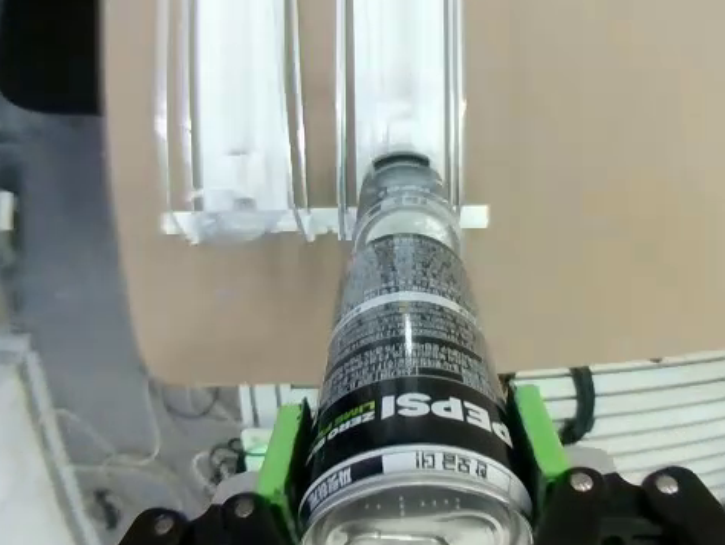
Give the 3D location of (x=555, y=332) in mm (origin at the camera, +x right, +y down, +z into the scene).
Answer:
(159, 50, 435)

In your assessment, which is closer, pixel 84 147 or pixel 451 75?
pixel 451 75

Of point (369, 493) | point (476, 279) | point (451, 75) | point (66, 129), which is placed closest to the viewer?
point (369, 493)

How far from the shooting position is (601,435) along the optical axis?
2.021 feet

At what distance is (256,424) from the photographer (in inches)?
24.32

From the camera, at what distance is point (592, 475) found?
0.10 meters

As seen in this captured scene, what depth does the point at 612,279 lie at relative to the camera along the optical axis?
421 mm

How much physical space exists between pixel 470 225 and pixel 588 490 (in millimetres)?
322

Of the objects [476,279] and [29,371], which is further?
[29,371]

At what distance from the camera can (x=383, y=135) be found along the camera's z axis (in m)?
0.39

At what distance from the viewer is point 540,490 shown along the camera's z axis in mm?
107

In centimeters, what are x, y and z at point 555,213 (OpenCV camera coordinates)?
(15.0, -4.6, 40.9)

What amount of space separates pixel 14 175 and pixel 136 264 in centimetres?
123.9

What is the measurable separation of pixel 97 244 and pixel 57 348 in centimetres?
35.7

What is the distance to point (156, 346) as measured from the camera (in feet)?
1.48

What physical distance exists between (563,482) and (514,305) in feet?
1.11

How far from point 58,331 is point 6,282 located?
225 millimetres

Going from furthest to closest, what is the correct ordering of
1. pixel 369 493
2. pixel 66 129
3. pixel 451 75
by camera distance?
1. pixel 66 129
2. pixel 451 75
3. pixel 369 493

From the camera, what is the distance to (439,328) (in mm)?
150

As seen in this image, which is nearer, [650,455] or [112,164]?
[112,164]

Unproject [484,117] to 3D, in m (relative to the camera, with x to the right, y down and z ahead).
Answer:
(0.089, -0.115, 0.391)

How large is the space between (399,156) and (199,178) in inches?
6.04

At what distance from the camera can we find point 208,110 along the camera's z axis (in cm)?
39.1
